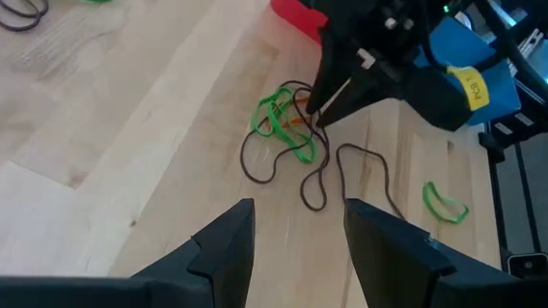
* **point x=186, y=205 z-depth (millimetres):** 250
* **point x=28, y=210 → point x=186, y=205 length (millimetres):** 104
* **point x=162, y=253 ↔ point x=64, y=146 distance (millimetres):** 108
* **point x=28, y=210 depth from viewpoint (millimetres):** 201
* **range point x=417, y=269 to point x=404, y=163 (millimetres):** 359
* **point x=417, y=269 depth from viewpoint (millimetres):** 63
